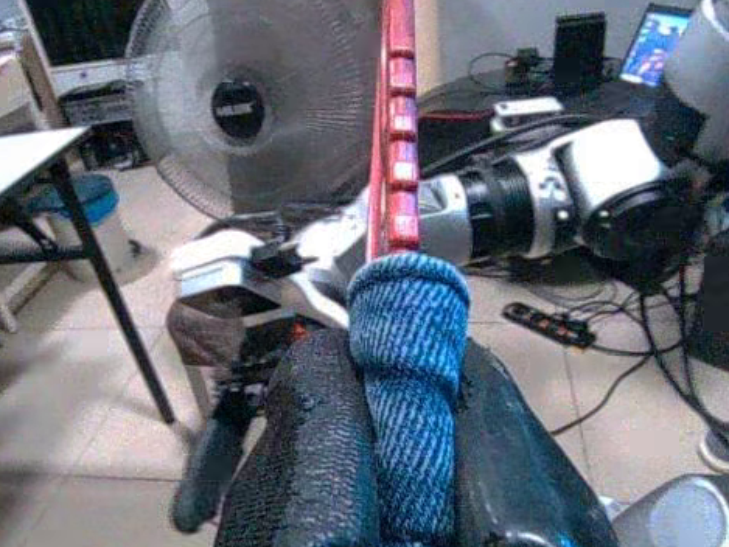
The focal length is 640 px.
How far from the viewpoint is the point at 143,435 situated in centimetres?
134.1

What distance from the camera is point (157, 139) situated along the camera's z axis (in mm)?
1079

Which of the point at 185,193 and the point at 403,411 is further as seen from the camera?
the point at 185,193

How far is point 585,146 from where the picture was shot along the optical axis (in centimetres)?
35.0

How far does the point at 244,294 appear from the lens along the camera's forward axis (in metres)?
0.291

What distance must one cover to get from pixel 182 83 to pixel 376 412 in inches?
41.32

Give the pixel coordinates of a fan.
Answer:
[241,108]

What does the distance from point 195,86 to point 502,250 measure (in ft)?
2.620

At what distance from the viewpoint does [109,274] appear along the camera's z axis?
3.854 ft

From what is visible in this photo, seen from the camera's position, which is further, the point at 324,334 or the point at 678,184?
the point at 678,184

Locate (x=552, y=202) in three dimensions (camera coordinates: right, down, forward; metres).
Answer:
(0.102, -0.038, 0.352)

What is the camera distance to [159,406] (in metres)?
1.356

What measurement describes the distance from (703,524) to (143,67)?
3.269 ft

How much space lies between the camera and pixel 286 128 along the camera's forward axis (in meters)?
1.013

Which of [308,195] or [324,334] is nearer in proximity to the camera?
[324,334]

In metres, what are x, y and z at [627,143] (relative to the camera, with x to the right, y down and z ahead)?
(0.138, -0.068, 0.342)

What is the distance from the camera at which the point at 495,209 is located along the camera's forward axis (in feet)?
1.152

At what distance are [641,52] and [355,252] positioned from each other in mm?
1403
